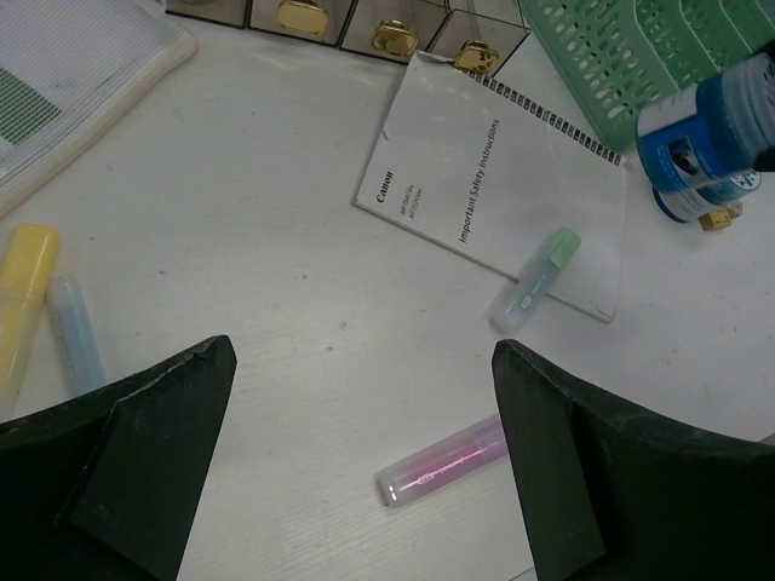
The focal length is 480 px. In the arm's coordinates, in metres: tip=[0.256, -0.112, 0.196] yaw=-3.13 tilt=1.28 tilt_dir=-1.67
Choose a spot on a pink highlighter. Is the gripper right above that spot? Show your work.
Pink highlighter: pixel (418, 475)
Spot straight below the gripper: (269, 417)
Gap right in the picture ≈ 0.100 m
Gap up in the picture ≈ -0.034 m
Picture right, in the arm's axes = (cos(yaw), sin(yaw)) = (cos(-3.13), sin(-3.13)) = (-1.000, -0.012)
Picture up, in the arm's axes = (-sin(yaw), cos(yaw)) = (0.012, -1.000)
Move = gap right × picture right + gap up × picture up = 0.100 × (-1.000, -0.012) + (-0.034) × (0.012, -1.000) = (-0.100, 0.033) m
Target = tip + move = (0.256, -0.112) + (-0.100, 0.033) = (0.156, -0.079) m
Distance to move = √((-0.100)² + 0.033²) = 0.105 m
Lined up (within 0.02 m)? 0.105 ≥ 0.02, so no
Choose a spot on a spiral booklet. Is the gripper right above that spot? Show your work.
Spiral booklet: pixel (477, 170)
Spot straight below the gripper: (269, 417)
Gap right in the picture ≈ 0.161 m
Gap up in the picture ≈ 0.220 m
Picture right, in the arm's axes = (cos(yaw), sin(yaw)) = (cos(-3.13), sin(-3.13)) = (-1.000, -0.012)
Picture up, in the arm's axes = (-sin(yaw), cos(yaw)) = (0.012, -1.000)
Move = gap right × picture right + gap up × picture up = 0.161 × (-1.000, -0.012) + 0.220 × (0.012, -1.000) = (-0.158, -0.222) m
Target = tip + move = (0.256, -0.112) + (-0.158, -0.222) = (0.098, -0.334) m
Distance to move = √((-0.158)² + (-0.222)²) = 0.272 m
Lined up (within 0.02 m)? 0.272 ≥ 0.02, so no
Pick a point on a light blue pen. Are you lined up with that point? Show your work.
Light blue pen: pixel (65, 297)
Spot straight below the gripper: (269, 417)
Gap right in the picture ≈ -0.127 m
Gap up in the picture ≈ 0.061 m
Picture right, in the arm's axes = (cos(yaw), sin(yaw)) = (cos(-3.13), sin(-3.13)) = (-1.000, -0.012)
Picture up, in the arm's axes = (-sin(yaw), cos(yaw)) = (0.012, -1.000)
Move = gap right × picture right + gap up × picture up = -0.127 × (-1.000, -0.012) + 0.061 × (0.012, -1.000) = (0.128, -0.059) m
Target = tip + move = (0.256, -0.112) + (0.128, -0.059) = (0.384, -0.171) m
Distance to move = √(0.128² + (-0.059)²) = 0.141 m
Lined up (within 0.02 m)? 0.141 ≥ 0.02, so no
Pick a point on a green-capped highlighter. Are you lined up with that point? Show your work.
Green-capped highlighter: pixel (537, 277)
Spot straight below the gripper: (269, 417)
Gap right in the picture ≈ 0.206 m
Gap up in the picture ≈ 0.121 m
Picture right, in the arm's axes = (cos(yaw), sin(yaw)) = (cos(-3.13), sin(-3.13)) = (-1.000, -0.012)
Picture up, in the arm's axes = (-sin(yaw), cos(yaw)) = (0.012, -1.000)
Move = gap right × picture right + gap up × picture up = 0.206 × (-1.000, -0.012) + 0.121 × (0.012, -1.000) = (-0.205, -0.123) m
Target = tip + move = (0.256, -0.112) + (-0.205, -0.123) = (0.051, -0.235) m
Distance to move = √((-0.205)² + (-0.123)²) = 0.239 m
Lined up (within 0.02 m)? 0.239 ≥ 0.02, so no
